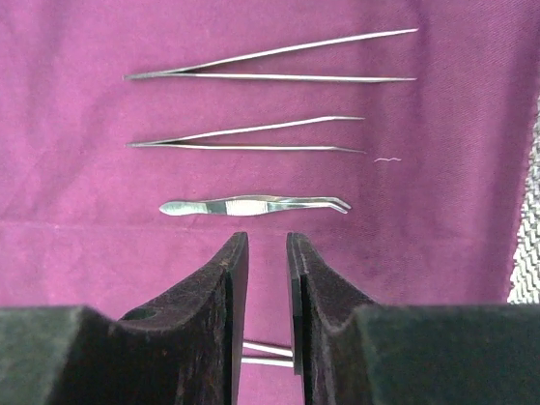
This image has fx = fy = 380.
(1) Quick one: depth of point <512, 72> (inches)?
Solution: 5.2in.
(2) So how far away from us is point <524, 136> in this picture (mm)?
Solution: 138mm.
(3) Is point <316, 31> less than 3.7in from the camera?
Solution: No.
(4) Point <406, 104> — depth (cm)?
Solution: 14.8cm.
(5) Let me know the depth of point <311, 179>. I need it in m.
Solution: 0.172m.
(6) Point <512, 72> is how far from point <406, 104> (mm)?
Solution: 38mm.
